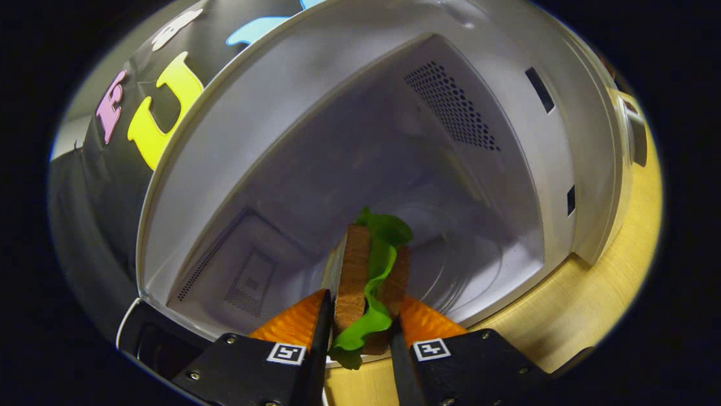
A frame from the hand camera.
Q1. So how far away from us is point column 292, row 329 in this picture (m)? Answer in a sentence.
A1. Relative to the camera, point column 292, row 329 sits at a depth of 0.079 m.

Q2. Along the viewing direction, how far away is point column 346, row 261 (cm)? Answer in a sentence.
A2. Relative to the camera, point column 346, row 261 sits at a depth of 11.3 cm.

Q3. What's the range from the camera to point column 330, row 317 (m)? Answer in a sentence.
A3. Point column 330, row 317 is at a depth of 0.099 m.

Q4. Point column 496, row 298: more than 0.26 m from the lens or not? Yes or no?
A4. No.

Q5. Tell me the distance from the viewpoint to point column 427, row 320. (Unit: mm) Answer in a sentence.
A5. Point column 427, row 320 is at a depth of 90 mm.

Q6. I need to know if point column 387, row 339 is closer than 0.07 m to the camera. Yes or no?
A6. No.

